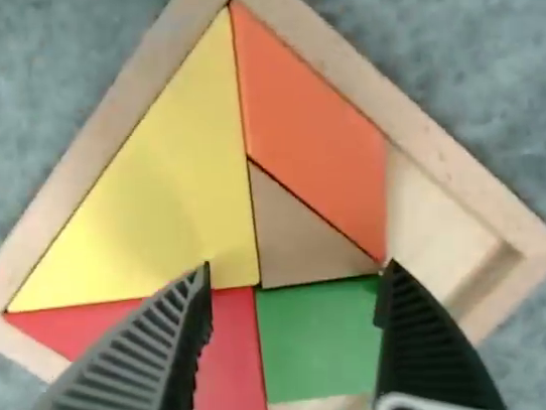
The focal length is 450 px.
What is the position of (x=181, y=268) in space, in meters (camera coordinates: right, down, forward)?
(-0.024, 0.017, 0.119)

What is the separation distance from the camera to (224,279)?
0.395ft

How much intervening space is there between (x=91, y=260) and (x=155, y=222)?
0.067 feet

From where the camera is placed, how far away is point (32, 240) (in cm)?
11.7

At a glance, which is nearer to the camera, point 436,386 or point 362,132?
point 436,386

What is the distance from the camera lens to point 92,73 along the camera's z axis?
11.7 cm

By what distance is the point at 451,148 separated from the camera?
0.385 ft

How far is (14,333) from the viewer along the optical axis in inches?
4.82

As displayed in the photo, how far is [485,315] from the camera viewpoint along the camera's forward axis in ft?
0.424

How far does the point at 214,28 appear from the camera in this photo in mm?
107

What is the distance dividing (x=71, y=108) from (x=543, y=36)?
123mm

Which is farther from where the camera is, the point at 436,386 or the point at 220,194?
the point at 220,194

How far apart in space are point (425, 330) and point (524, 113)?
6.8 cm

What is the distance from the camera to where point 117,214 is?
0.115m

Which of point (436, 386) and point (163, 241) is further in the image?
point (163, 241)

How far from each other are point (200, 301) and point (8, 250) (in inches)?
2.10

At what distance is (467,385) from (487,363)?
0.228 feet

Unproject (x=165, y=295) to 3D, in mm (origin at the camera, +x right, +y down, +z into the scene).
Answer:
(-26, 22, 107)

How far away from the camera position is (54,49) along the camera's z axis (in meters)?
0.115

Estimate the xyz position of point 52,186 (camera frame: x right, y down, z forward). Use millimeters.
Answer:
(-55, -5, 114)
